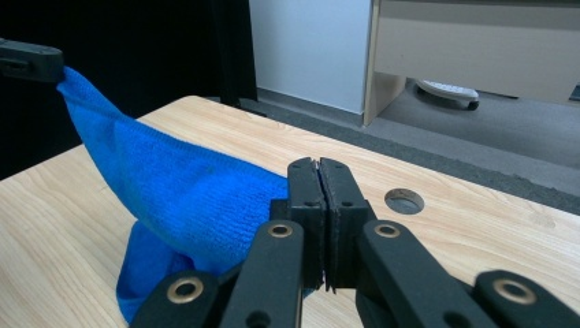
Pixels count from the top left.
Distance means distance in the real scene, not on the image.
Say how far the spot at (490, 170) is from the spot at (30, 297).
about 5.0 ft
Taking depth into account, what's the distance between the spot at (441, 131) and the spot at (387, 38)?
about 1.9 ft
please estimate depth for the spot at (441, 131)
about 5.2 ft
hey which is further back, the spot at (30, 297) or the spot at (383, 103)
the spot at (383, 103)
i need the depth for the spot at (490, 170)
about 4.3 ft
From where this photo was taken, how far away is the spot at (379, 135)?
about 5.2 ft
